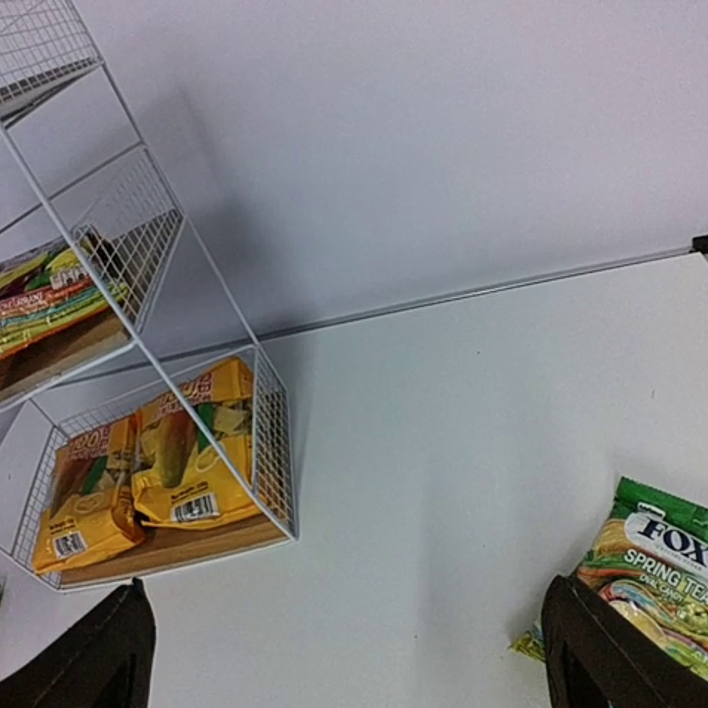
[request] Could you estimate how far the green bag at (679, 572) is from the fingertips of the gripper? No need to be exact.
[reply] 12 inches.
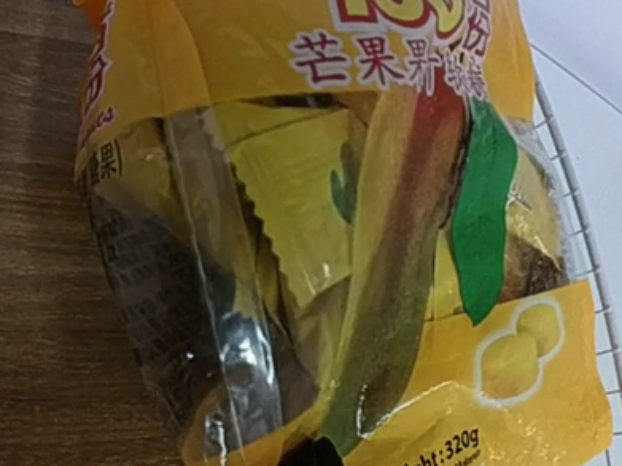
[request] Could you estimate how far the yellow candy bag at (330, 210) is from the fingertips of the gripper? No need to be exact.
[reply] 2 inches.
